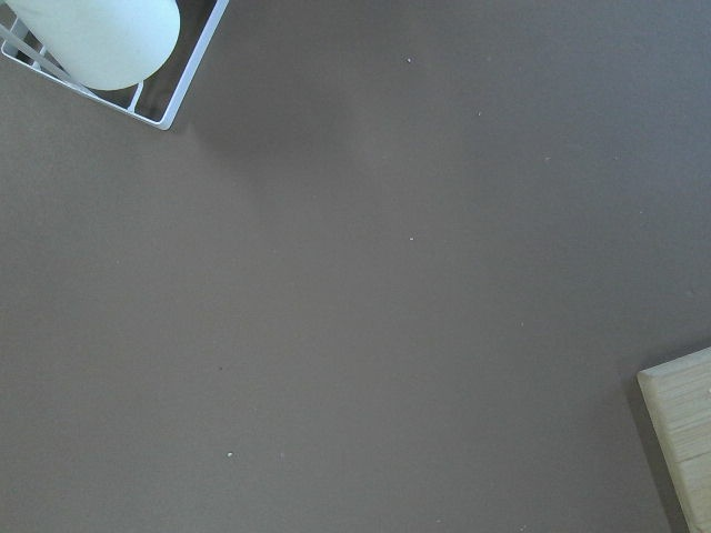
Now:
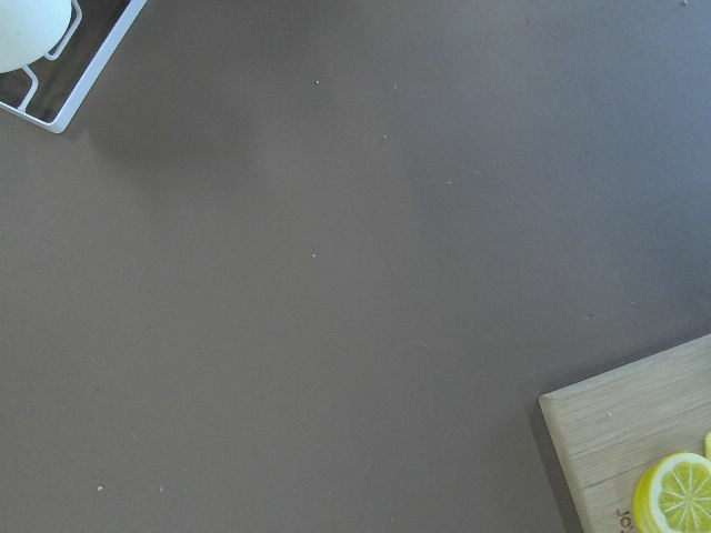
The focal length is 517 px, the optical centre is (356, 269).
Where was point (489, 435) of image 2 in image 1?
[585, 409]
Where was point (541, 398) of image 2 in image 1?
[640, 374]
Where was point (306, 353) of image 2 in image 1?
[406, 333]
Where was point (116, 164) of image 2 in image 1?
[220, 158]
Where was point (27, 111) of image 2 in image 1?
[136, 111]
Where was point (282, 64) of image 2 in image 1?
[373, 44]
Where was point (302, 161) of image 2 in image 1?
[397, 144]
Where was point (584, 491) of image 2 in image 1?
[681, 464]
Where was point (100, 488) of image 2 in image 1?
[230, 454]
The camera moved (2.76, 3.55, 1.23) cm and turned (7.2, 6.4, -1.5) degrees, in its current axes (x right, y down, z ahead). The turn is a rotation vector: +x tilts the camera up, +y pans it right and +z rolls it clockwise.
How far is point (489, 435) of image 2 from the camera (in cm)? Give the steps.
Same point in image 1: (585, 409)
Lens distortion: small
With the camera's turn undone = (585, 409) rotated by (-7.2, -6.4, 1.5) degrees = (522, 479)
Shift in y = 479 - 435 = 44 px
Pixels from centre = 479 - 269 = 210 px
Depth = (focal length * move down - pixels from centre * move ahead) / shift = (517 * 3.55 - 210 * 1.23) / 44 = (1835.35 - 258.3) / 44 = 1577.05 / 44 = 35.8 cm
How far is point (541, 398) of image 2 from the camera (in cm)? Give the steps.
Same point in image 1: (640, 374)
Lens distortion: small
With the camera's turn undone = (640, 374) rotated by (-7.2, -6.4, 1.5) degrees = (573, 443)
Shift in y = 443 - 398 = 45 px
Pixels from centre = 443 - 269 = 174 px
Depth = (focal length * move down - pixels from centre * move ahead) / shift = (517 * 3.55 - 174 * 1.23) / 45 = (1835.35 - 214.02) / 45 = 1621.33 / 45 = 36.0 cm
